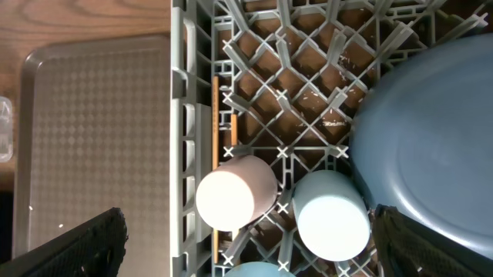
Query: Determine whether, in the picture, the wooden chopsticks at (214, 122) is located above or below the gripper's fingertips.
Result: In the picture, the wooden chopsticks at (214, 122) is above the gripper's fingertips.
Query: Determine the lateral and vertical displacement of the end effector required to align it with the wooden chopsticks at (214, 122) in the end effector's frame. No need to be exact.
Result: The in-plane displacement from the gripper axis to the wooden chopsticks at (214, 122) amounts to 2 in to the left and 2 in down.
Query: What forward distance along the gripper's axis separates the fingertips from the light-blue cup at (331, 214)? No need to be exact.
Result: Around 3 in to go.
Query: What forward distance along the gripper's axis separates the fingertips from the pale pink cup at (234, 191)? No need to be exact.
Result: Around 4 in to go.
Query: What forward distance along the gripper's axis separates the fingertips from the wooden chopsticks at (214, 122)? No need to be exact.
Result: Around 9 in to go.
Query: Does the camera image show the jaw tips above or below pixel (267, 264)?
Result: The jaw tips appear above pixel (267, 264) in the camera image.
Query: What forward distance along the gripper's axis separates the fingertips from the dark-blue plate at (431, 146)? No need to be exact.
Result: Around 4 in to go.
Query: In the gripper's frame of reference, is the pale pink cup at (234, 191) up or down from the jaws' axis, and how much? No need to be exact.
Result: The gripper's vertical error to the pale pink cup at (234, 191), expressed in its own frame, is 3 in down.
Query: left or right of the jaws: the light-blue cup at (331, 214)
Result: The answer is right.
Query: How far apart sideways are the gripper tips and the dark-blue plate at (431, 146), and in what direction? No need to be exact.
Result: 6 in to the right to line up with the dark-blue plate at (431, 146).
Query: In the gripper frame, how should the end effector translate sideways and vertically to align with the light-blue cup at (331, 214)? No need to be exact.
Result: The alignment correction needed for the light-blue cup at (331, 214) in the tool frame is 3 in to the right and 3 in down.
